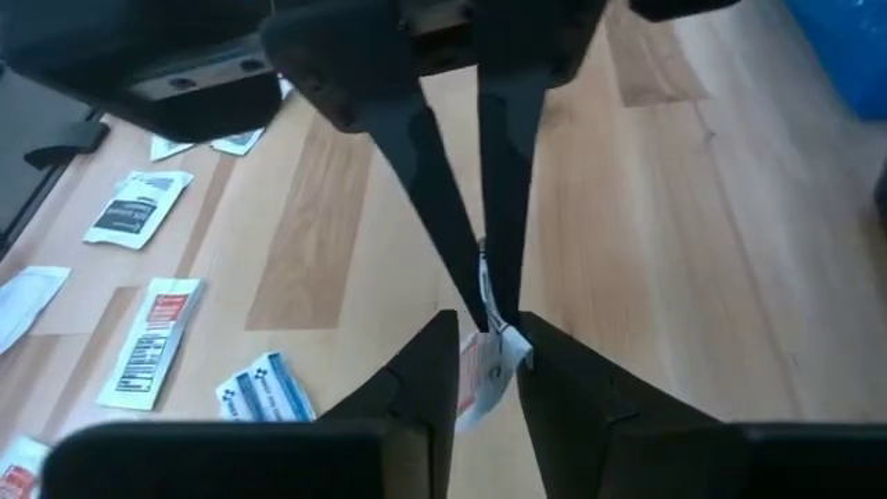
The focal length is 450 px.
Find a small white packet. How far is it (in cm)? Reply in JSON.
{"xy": [133, 386], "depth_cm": 20.0}
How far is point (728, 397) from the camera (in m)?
0.145
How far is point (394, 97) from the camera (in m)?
0.095
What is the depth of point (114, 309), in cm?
22.8
